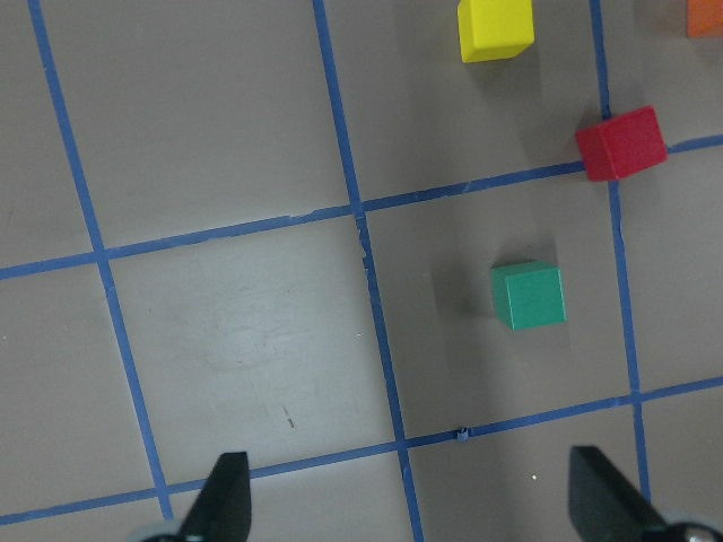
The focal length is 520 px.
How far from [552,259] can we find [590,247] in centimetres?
3.7

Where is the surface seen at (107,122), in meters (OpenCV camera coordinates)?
(-0.227, -0.134, 0.464)

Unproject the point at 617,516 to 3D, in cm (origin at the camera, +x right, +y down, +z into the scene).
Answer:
(5.6, 5.4, 11.6)

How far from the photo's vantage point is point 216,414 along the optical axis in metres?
0.51

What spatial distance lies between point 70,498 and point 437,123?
50.7 cm

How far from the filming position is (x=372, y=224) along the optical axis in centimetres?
48.9

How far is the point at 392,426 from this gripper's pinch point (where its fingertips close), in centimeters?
37.2

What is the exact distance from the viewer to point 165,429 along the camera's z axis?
0.51 meters

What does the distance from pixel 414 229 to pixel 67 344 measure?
343 millimetres

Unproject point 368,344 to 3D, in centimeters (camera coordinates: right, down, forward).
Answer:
(0.4, 6.9, 50.6)

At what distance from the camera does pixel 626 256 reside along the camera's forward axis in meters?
0.51

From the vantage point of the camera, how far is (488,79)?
0.47 meters

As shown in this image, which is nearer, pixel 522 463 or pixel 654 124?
pixel 654 124

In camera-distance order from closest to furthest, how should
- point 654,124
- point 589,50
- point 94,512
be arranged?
point 654,124
point 589,50
point 94,512

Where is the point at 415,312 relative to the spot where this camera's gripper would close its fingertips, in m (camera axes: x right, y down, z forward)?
(0.036, -0.020, 0.343)

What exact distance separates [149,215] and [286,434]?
246mm

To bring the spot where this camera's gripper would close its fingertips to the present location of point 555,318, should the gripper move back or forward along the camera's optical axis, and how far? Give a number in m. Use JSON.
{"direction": "forward", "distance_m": 0.298}

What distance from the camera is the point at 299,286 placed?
49.4 cm

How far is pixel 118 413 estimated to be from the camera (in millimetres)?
504

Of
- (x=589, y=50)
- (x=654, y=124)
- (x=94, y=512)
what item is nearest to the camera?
(x=654, y=124)

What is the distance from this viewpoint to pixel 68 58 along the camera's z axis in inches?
17.88

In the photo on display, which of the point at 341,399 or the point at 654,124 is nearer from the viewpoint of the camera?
the point at 654,124

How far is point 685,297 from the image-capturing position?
0.51 meters

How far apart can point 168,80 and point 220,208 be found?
0.12 m

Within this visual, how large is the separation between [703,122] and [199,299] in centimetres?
50.1

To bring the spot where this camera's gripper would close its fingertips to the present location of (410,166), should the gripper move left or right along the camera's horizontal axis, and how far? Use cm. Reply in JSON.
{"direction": "right", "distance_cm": 3.0}

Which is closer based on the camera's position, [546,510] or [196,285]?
[196,285]
